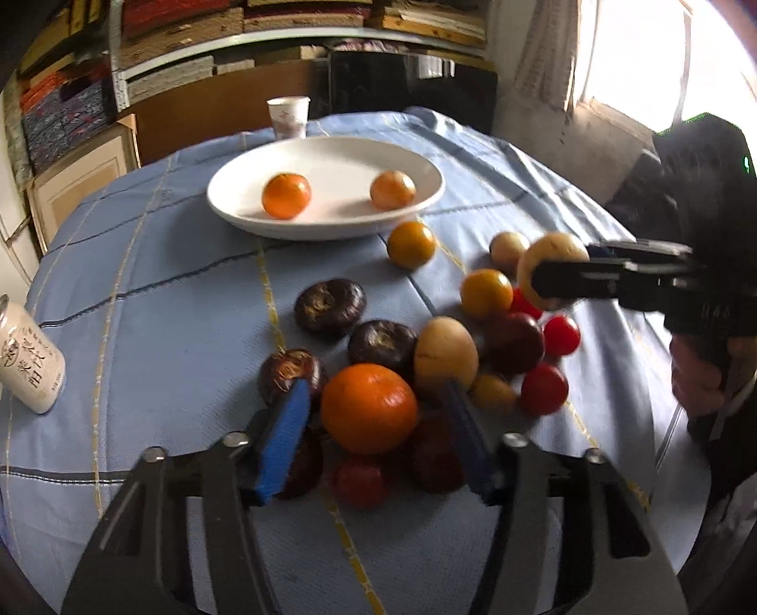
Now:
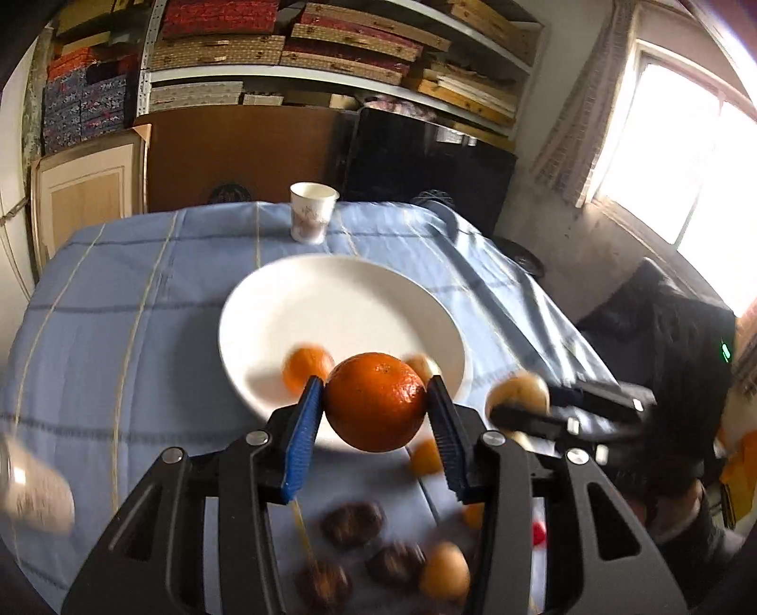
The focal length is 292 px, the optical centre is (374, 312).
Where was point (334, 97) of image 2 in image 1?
[303, 49]
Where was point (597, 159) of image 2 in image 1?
[575, 62]
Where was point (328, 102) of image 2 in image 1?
[298, 55]
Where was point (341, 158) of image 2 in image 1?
[322, 101]
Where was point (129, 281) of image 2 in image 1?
[134, 205]
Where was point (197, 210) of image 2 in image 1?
[189, 149]
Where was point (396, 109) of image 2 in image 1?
[366, 48]
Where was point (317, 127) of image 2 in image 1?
[293, 79]
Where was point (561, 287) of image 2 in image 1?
hidden
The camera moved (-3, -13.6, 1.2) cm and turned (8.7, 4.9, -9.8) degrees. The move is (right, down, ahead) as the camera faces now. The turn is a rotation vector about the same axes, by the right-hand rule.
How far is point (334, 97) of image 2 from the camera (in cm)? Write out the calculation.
Match in image 1: (303, 49)
Lens distortion: too large to triangulate
Depth by eye ≈ 100.6 cm
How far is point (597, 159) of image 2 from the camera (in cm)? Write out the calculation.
Match in image 1: (575, 62)
Lens distortion: too large to triangulate
Depth by eye ≈ 94.4 cm
